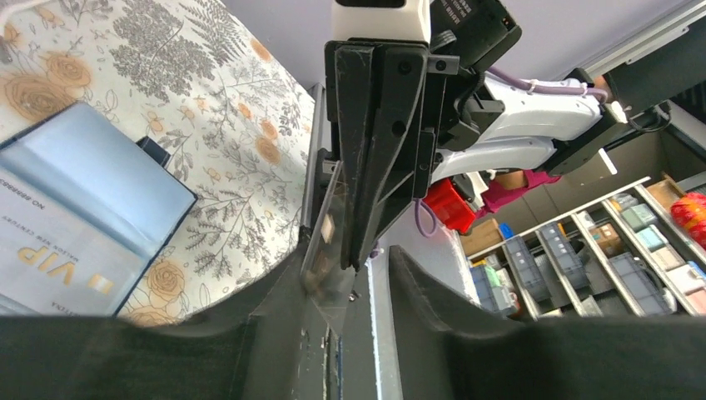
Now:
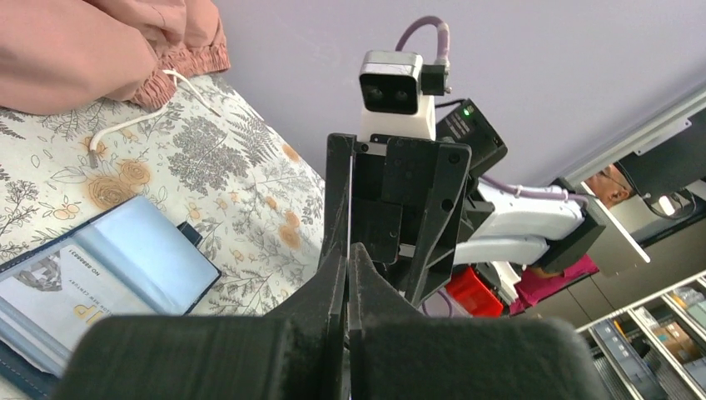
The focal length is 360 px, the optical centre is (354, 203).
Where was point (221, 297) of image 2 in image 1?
[199, 223]
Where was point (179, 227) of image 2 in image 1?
[139, 144]
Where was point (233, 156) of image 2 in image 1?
[194, 52]
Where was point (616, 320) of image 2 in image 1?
[560, 222]
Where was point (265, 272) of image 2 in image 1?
[246, 191]
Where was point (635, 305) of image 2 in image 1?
[578, 209]
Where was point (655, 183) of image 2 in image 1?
[637, 94]
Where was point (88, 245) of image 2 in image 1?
[21, 170]
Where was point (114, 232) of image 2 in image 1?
[54, 152]
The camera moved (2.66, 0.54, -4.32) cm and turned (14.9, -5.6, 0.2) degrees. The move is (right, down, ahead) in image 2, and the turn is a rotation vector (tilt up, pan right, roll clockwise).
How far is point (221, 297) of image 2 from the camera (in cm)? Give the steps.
In image 1: (199, 223)
Lens distortion: small
Corrected for the turn = (199, 223) rotated by (-14.9, 5.6, -0.2) degrees = (233, 318)
Shift in y = 318 - 297 = 21 px
Pixels from centre = 318 - 203 = 115 px
Depth = (focal length * move down - pixels from centre * move ahead) / shift = (360 * 0.54 - 115 * (-4.32)) / 21 = (194.4 - (-496.8)) / 21 = 691.2 / 21 = 32.9 cm
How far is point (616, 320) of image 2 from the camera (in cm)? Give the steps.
In image 1: (560, 222)
Lens distortion: small
Corrected for the turn = (560, 222) rotated by (-14.9, 5.6, -0.2) degrees = (622, 323)
Shift in x = 622 - 616 = 6 px, too small to triangulate
Depth: about 377.9 cm
